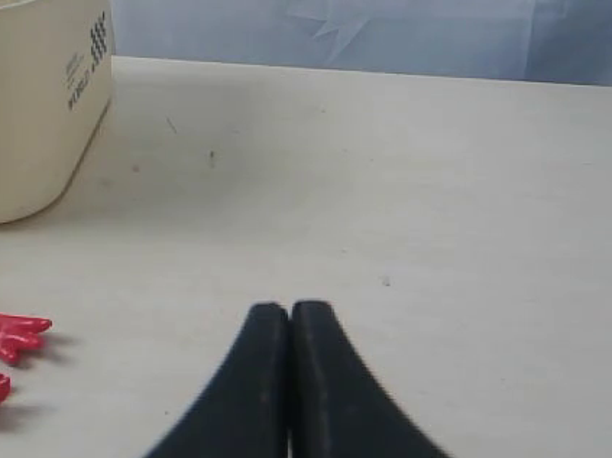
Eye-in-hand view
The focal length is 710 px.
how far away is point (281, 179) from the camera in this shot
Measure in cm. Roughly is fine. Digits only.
50
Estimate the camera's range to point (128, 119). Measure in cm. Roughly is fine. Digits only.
56
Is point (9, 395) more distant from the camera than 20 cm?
yes
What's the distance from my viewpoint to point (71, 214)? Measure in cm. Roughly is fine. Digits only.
46
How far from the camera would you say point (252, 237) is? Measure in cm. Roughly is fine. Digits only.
45
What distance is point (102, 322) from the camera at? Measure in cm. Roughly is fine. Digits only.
38
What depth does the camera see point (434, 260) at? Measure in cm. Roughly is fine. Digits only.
44
